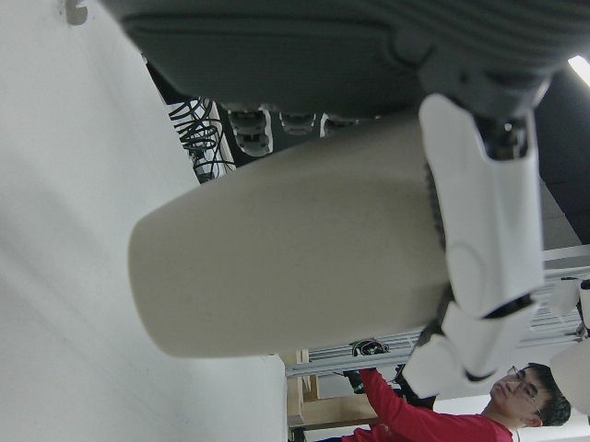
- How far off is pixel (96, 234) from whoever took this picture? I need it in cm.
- Approximately 40.0 centimetres.
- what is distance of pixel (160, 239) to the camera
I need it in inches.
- The depth is 5.0 inches.
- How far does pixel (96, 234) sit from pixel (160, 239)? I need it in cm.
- Best guess: 31.1 centimetres.
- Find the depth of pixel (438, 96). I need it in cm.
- About 7.4 centimetres from the camera.
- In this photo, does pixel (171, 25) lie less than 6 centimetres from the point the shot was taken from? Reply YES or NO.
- NO
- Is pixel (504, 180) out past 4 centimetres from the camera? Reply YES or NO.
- YES
